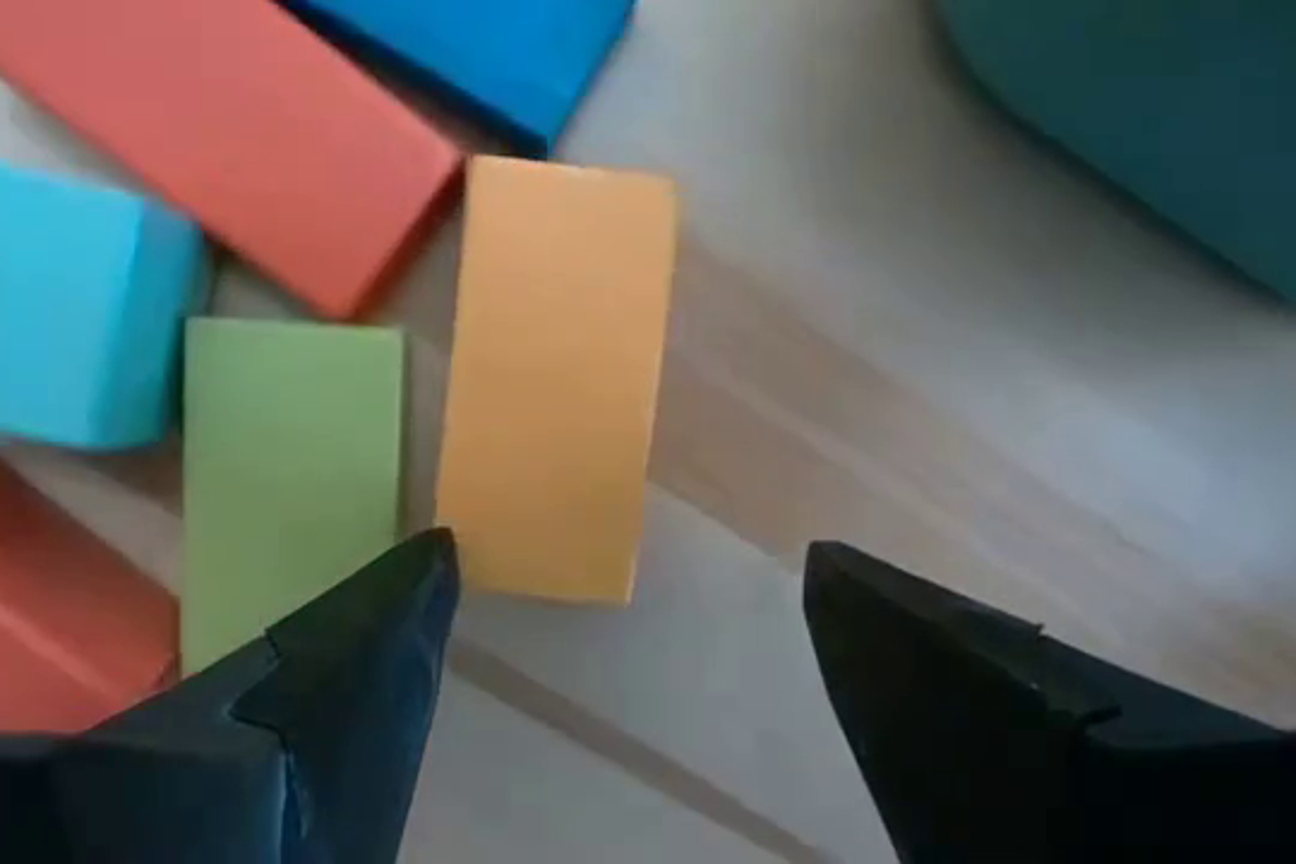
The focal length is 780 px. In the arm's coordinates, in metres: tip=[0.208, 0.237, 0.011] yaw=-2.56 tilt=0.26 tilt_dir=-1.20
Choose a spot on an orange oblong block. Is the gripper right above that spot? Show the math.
Orange oblong block: at (553, 373)
Where the gripper would land: (632, 568)
Gap right in the picture ≈ -0.011 m
Gap up in the picture ≈ 0.027 m
Picture right, in the arm's axes = (cos(yaw), sin(yaw)) = (cos(-2.56), sin(-2.56)) = (-0.836, -0.549)
Picture up, in the arm's axes = (-sin(yaw), cos(yaw)) = (0.549, -0.836)
Move = gap right · picture right + gap up · picture up = -0.011 · (-0.836, -0.549) + 0.027 · (0.549, -0.836) = (0.024, -0.017) m
Goal = tip + move = (0.208, 0.237) + (0.024, -0.017) = (0.232, 0.220) m
Distance to move = √(0.024² + (-0.017)²) = 0.029 m
Lined up (within 0.02 m)? 0.029 ≥ 0.02, so no
